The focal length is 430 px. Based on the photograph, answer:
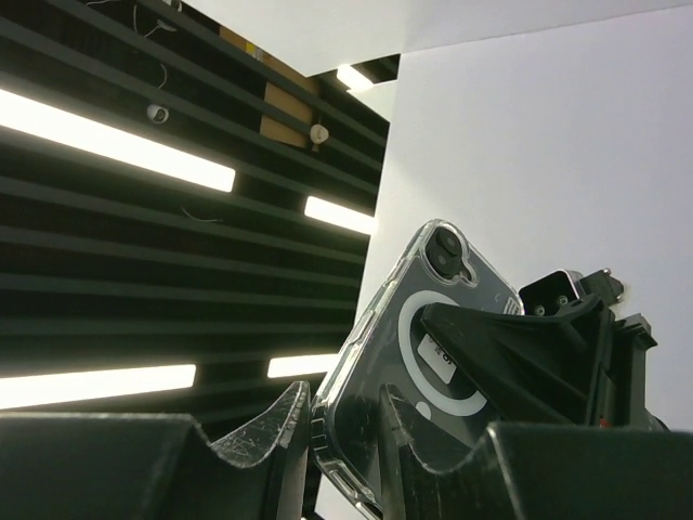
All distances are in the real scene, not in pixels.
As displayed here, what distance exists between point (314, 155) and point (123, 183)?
937 millimetres

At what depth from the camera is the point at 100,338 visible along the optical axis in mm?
1799

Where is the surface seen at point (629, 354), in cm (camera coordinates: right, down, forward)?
(14.4, 4.8, 21.2)

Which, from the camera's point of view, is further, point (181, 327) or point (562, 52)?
point (181, 327)

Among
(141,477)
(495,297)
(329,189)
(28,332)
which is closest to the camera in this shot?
(141,477)

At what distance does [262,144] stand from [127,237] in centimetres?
73.9

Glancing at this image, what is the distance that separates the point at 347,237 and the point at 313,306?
43.8 centimetres

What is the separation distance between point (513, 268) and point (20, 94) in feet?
5.65

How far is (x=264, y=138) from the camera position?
2.04 metres

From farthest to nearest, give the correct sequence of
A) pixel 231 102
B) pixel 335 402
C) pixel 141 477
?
pixel 231 102 > pixel 335 402 > pixel 141 477

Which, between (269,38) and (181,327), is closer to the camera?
(269,38)

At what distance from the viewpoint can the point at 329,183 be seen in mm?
2363

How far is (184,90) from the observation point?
1786 millimetres

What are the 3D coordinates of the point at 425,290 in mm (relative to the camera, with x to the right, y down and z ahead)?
(35, 14, 185)

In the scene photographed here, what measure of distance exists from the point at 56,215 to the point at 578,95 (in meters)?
1.75

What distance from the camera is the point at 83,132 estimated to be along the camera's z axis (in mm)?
1618

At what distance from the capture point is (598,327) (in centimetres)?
22.0

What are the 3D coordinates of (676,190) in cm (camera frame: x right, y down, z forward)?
(41.5, -8.5, 52.6)

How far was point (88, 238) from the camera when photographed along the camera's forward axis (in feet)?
5.51

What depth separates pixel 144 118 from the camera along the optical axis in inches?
68.32

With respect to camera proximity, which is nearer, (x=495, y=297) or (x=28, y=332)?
(x=495, y=297)

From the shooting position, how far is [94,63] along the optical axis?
5.095 ft

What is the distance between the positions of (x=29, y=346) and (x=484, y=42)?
187.7cm
